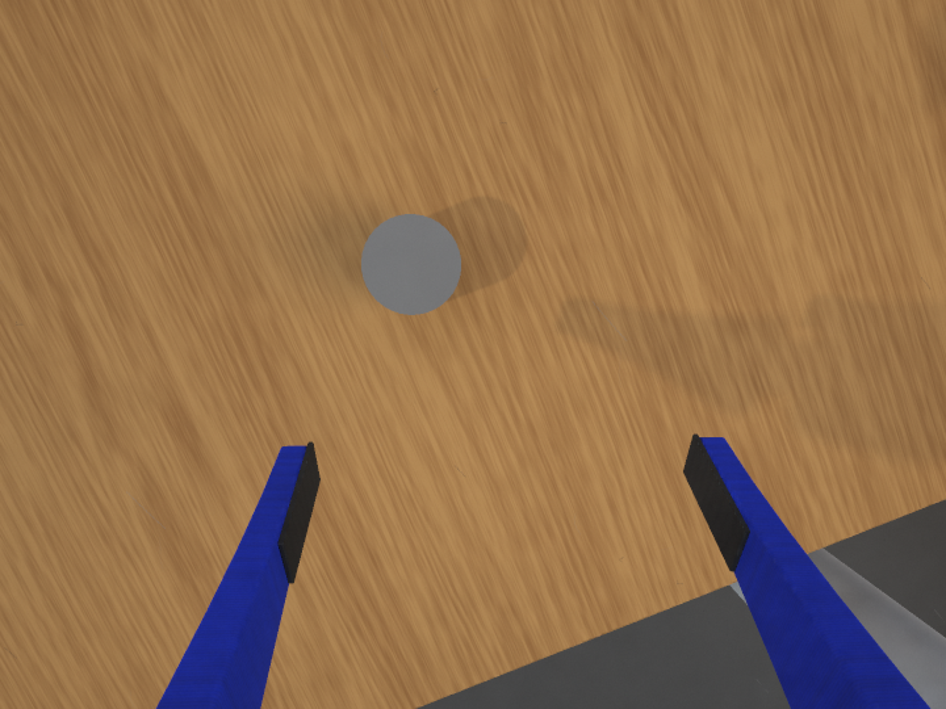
(1) how far from the cylinder @ (411, 264) are the gripper tips right now
[1] 342mm [2] 79mm [3] 129mm [4] 210mm
Solution: 2
(2) how far from the spot at (607, 485) are the gripper tips right now
[1] 203mm [2] 63mm [3] 113mm
Solution: 3
(3) how far from the spot at (651, 179) are the gripper tips right now
[1] 89mm [2] 134mm
Solution: 2
(4) how far from the spot at (421, 332) are the gripper tips right now
[1] 99mm [2] 213mm [3] 459mm
Solution: 1
